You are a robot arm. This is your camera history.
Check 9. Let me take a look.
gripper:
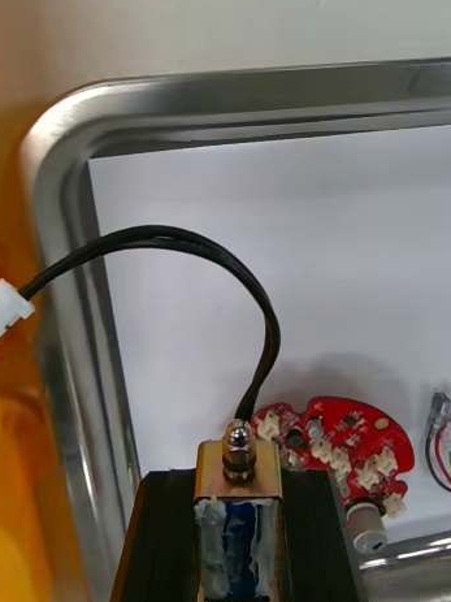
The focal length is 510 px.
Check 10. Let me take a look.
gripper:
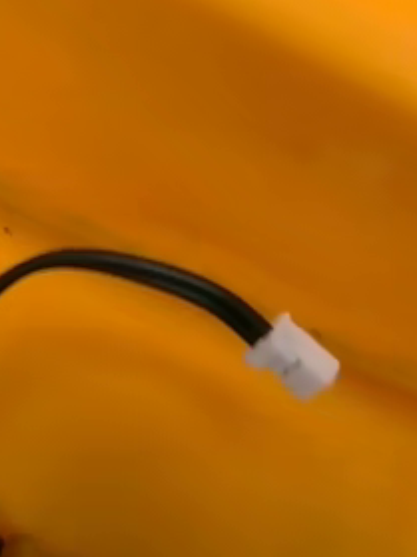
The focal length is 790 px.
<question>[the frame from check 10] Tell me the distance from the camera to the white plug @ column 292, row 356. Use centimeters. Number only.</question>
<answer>8.1</answer>
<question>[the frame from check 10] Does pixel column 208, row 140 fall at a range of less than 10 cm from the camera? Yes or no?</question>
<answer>yes</answer>
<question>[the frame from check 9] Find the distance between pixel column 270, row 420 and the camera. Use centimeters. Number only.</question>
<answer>21.5</answer>
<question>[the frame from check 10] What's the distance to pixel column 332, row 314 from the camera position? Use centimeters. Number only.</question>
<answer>10.5</answer>
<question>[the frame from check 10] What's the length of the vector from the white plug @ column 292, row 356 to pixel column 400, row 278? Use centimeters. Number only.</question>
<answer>1.6</answer>
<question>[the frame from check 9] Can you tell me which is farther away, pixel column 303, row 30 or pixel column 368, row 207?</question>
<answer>pixel column 368, row 207</answer>
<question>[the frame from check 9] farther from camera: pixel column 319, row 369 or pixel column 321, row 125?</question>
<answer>pixel column 319, row 369</answer>
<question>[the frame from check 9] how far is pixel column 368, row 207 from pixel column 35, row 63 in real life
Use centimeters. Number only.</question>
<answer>13.3</answer>
